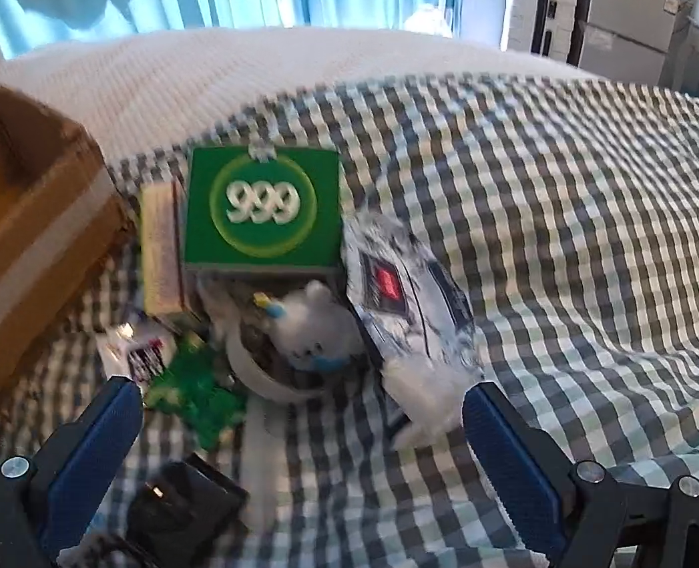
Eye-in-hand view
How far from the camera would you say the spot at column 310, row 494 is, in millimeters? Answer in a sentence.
The estimated depth of the spot at column 310, row 494 from the camera is 224 mm.
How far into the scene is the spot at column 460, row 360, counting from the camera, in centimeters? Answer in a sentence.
The z-distance from the camera to the spot at column 460, row 360 is 17.7 cm.
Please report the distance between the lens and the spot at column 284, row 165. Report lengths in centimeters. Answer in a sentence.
The depth of the spot at column 284, row 165 is 22.0 cm.
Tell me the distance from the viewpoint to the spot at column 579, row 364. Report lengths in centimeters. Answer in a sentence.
The range from the camera to the spot at column 579, row 364 is 19.8 cm.
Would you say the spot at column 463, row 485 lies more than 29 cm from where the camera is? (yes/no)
no
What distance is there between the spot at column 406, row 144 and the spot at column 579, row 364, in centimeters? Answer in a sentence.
The spot at column 406, row 144 and the spot at column 579, row 364 sit about 18.8 cm from each other.
